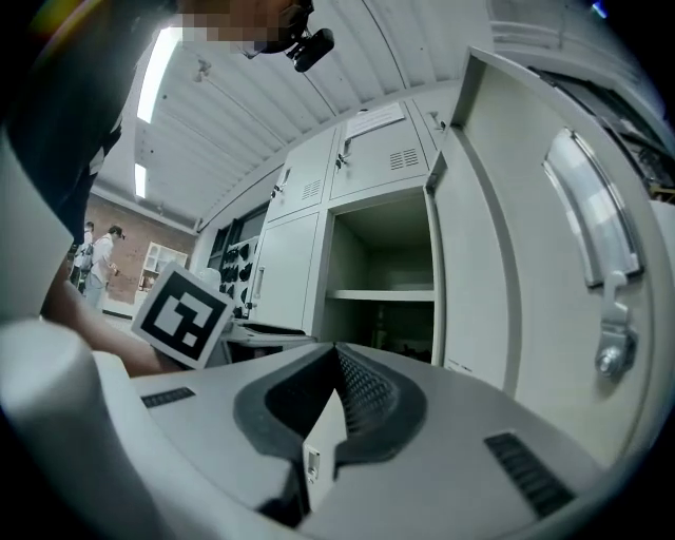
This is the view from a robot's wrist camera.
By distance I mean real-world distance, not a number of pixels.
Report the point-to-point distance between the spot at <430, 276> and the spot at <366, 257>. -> 0.274m
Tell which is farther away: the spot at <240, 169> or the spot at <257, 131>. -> the spot at <240, 169>
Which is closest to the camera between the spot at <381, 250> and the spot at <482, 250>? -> the spot at <482, 250>
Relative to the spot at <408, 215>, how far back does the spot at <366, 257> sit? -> 0.269m
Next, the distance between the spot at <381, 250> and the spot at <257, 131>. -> 2.059m
